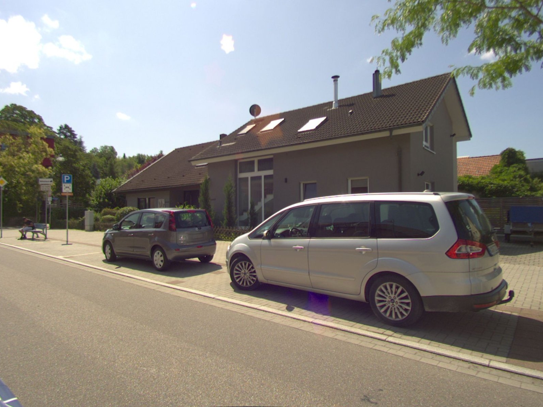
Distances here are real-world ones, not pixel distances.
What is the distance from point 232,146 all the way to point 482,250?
17999 millimetres

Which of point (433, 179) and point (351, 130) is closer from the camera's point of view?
point (351, 130)

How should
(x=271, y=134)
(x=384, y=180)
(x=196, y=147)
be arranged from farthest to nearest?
(x=196, y=147) > (x=271, y=134) > (x=384, y=180)

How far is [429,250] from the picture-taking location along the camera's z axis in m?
4.17

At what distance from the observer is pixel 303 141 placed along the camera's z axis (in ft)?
53.7

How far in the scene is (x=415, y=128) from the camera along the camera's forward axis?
43.7 ft

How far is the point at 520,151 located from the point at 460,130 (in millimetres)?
21718

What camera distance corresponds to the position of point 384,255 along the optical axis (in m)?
4.48

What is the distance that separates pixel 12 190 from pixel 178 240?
35628mm

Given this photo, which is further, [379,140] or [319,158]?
[319,158]

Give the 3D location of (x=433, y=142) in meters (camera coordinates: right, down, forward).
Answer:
(8.05, -2.97, 17.39)

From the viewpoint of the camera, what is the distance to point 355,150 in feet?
51.1

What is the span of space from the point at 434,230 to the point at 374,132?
1051 cm

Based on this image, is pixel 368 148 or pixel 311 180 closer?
pixel 368 148

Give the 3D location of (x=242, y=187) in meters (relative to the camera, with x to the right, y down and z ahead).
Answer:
(-1.81, -0.96, 20.75)

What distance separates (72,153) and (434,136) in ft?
97.2

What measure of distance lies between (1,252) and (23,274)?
250 inches

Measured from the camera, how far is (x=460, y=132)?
21925mm

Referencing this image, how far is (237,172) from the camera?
20.3 meters

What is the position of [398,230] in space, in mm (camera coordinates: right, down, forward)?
(1628, 344, 4478)

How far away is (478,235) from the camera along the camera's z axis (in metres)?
4.03

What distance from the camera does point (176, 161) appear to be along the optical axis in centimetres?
2992

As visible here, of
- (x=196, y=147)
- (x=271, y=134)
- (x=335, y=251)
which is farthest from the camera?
(x=196, y=147)
